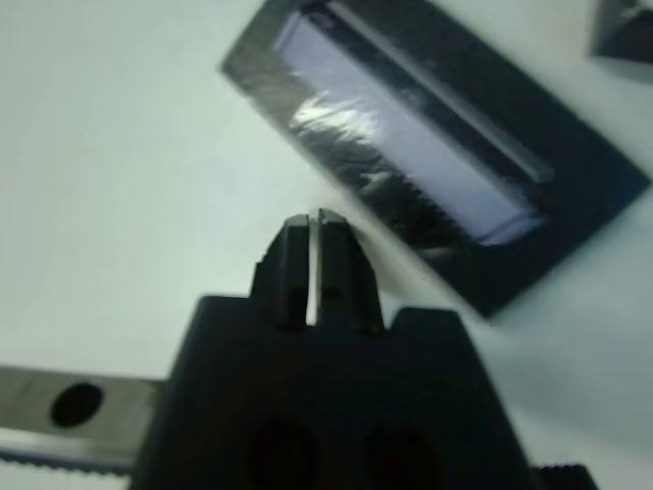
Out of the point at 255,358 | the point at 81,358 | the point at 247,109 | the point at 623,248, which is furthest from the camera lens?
the point at 81,358

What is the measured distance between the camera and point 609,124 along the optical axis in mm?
99

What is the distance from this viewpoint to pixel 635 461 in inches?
4.11

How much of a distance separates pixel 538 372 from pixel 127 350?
19.9 centimetres

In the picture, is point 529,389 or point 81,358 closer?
point 529,389

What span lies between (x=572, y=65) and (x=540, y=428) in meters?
0.132

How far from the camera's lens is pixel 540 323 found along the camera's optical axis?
0.361 feet

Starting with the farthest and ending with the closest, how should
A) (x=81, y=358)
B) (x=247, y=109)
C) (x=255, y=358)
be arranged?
(x=81, y=358) > (x=247, y=109) > (x=255, y=358)

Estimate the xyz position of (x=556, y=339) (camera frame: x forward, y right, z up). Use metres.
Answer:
(0.109, 0.090, -0.034)

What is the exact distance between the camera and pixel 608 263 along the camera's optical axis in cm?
10.3

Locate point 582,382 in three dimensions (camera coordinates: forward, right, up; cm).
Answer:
(10.8, 9.9, -5.0)

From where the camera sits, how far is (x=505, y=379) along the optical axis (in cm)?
11.5

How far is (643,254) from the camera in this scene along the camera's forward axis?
10.0 cm

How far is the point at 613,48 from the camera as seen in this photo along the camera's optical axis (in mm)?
84

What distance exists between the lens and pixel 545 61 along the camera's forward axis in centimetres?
10.1

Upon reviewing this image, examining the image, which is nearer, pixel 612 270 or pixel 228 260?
pixel 612 270

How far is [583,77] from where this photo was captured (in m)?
0.100

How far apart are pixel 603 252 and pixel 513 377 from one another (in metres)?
0.055

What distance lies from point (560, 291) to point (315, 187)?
100 millimetres

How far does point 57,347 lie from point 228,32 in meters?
0.210

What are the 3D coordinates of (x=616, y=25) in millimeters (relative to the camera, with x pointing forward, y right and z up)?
(78, 85, 62)

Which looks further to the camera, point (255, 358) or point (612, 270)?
point (612, 270)

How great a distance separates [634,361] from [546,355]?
2.9cm
